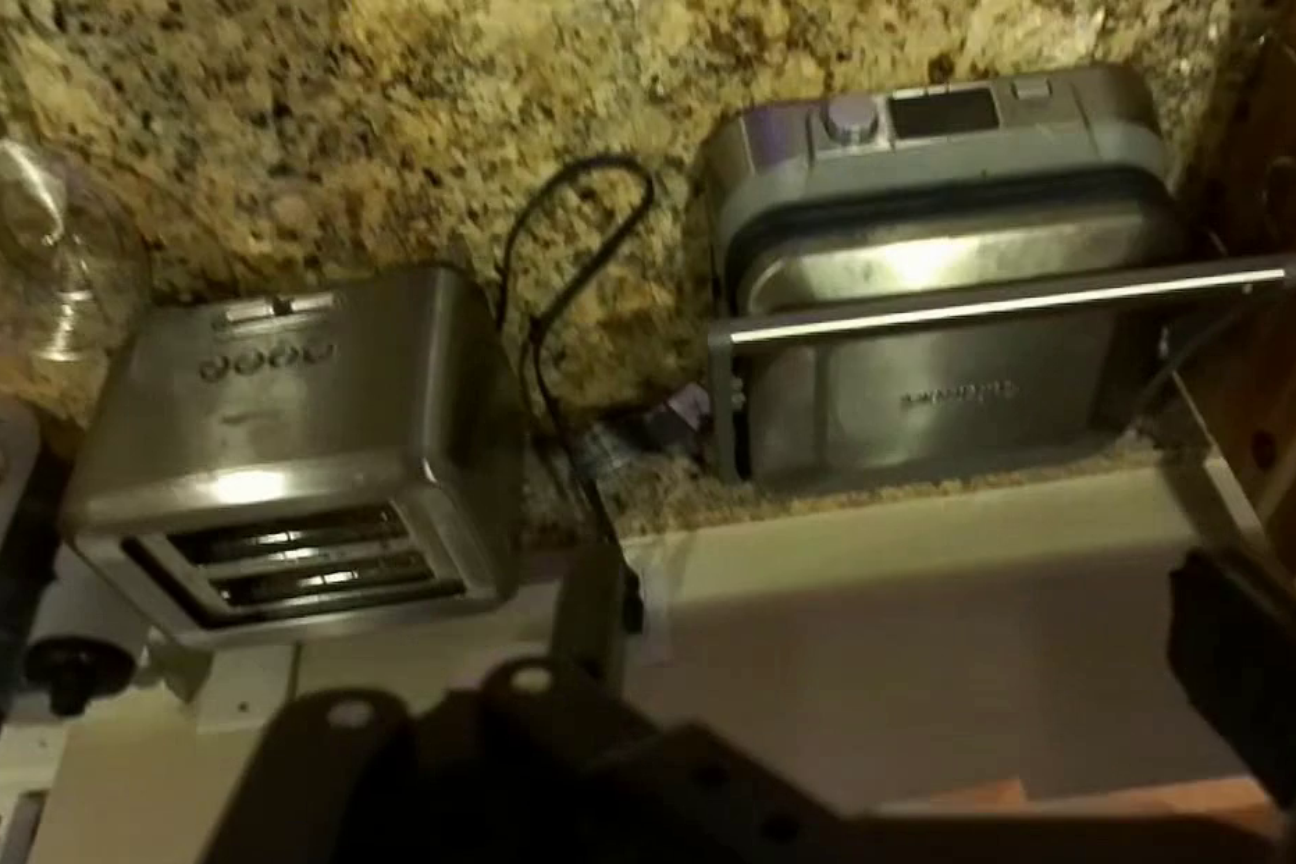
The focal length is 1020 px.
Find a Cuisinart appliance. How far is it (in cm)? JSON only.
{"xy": [994, 380], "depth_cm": 67.2}
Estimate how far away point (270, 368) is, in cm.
66.5
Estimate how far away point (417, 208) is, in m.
0.694
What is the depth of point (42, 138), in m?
0.626
